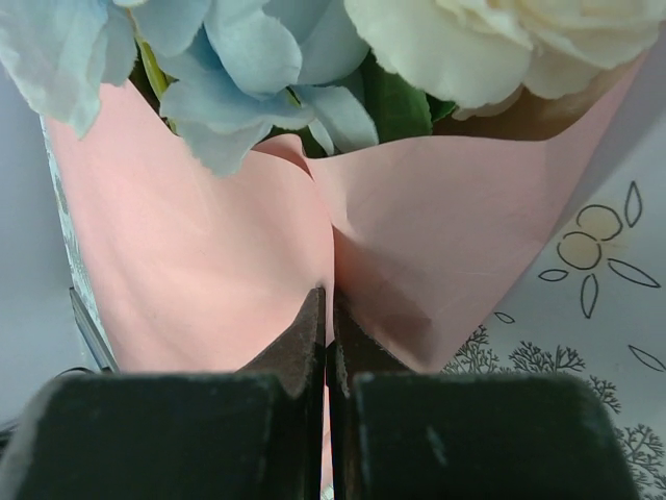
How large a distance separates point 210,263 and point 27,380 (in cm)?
85.4

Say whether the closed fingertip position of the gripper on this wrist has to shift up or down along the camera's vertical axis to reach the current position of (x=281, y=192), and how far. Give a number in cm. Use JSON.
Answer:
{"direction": "up", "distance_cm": 3.8}

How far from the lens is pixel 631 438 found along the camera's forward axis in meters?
0.098

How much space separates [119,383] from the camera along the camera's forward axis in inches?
1.32

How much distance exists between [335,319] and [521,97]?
0.239ft

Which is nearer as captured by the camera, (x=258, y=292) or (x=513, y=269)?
(x=513, y=269)

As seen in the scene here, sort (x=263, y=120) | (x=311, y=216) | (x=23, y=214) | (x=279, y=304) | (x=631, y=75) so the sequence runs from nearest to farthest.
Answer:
(x=631, y=75)
(x=263, y=120)
(x=311, y=216)
(x=279, y=304)
(x=23, y=214)

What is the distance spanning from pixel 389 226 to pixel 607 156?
55 mm

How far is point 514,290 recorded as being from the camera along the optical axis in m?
0.111

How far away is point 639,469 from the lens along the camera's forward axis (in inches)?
3.87

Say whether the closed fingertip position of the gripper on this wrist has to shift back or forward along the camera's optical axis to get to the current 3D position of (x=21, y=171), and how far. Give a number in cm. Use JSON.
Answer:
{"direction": "forward", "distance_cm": 48.4}

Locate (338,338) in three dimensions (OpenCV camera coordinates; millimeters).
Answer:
(2, 21, 98)

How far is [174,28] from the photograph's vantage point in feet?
0.287

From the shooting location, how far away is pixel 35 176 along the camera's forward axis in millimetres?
649

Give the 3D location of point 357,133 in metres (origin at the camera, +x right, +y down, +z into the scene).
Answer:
(0.007, -0.031, 0.109)

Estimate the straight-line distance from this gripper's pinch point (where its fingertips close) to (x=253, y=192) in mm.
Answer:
48

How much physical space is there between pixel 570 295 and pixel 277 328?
0.118 metres

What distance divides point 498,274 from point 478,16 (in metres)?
0.067

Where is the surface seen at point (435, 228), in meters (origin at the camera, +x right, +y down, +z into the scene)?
(0.030, -0.006, 0.116)

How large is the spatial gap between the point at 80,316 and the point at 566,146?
849 mm

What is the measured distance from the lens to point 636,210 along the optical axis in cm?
8.6

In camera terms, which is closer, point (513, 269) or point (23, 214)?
point (513, 269)

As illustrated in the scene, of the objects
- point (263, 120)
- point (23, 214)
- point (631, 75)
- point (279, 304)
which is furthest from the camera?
point (23, 214)

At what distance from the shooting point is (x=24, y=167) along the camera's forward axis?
633 mm

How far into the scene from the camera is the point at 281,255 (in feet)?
0.523

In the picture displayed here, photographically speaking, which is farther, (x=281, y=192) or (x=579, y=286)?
(x=281, y=192)

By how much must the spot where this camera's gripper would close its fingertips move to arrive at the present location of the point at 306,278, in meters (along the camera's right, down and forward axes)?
(-0.007, -0.007, 0.004)
